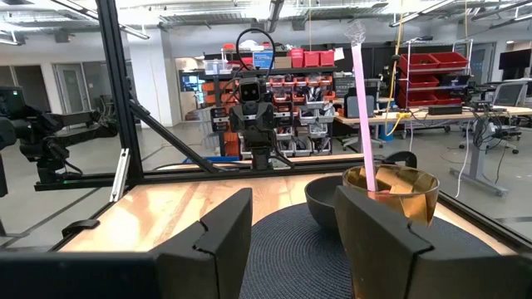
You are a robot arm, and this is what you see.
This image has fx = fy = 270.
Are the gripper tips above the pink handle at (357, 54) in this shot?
No.
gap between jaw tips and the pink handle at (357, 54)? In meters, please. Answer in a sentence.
The gap is 0.151m.
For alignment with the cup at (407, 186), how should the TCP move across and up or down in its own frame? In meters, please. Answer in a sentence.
It's 0.143m to the right and 0.084m down in the gripper's frame.
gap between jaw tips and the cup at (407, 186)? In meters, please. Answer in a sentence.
The gap is 0.233m.
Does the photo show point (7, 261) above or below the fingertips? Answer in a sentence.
Point (7, 261) appears below the fingertips in the photo.
